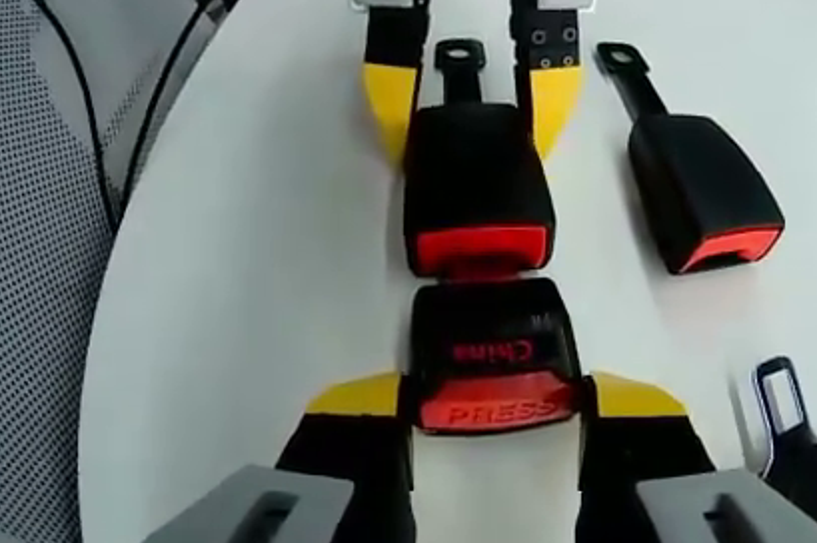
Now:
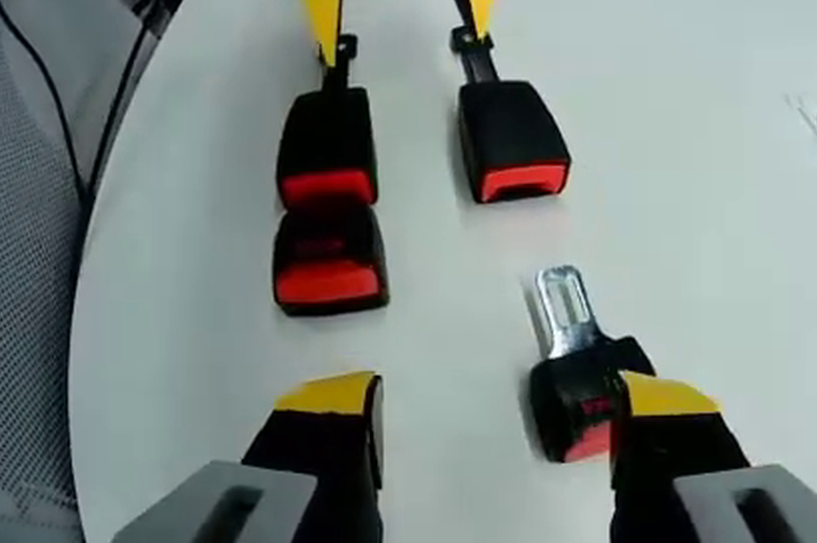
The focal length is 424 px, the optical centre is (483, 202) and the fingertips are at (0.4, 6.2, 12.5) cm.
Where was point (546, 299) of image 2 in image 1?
[759, 396]
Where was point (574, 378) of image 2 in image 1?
[806, 491]
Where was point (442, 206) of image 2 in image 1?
[623, 274]
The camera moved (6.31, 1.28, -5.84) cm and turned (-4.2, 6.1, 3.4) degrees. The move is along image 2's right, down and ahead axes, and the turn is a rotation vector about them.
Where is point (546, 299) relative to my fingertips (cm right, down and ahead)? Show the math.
Match in image 1: (759, 396)
Lens distortion: too large to triangulate
Depth by eye ≈ 20.2 cm
Right of the camera ≈ 3.1 cm
Down from the camera ≈ 4.8 cm
From the fingertips = (right, down, depth) − fingertips = (3.1, 4.8, 20.2) − (0.4, 6.2, 12.5) = (2.7, -1.4, 7.7) cm
If I closed now, would that point be between the fingertips? no
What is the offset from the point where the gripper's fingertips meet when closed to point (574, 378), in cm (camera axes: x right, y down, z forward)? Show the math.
Match in image 1: (806, 491)
Lens distortion: too large to triangulate
Depth by eye ≈ 15.9 cm
Right of the camera ≈ 3.7 cm
Down from the camera ≈ 7.2 cm
From the fingertips = (right, down, depth) − fingertips = (3.7, 7.2, 15.9) − (0.4, 6.2, 12.5) = (3.3, 1.0, 3.4) cm
If I closed now, would that point be between the fingertips? no
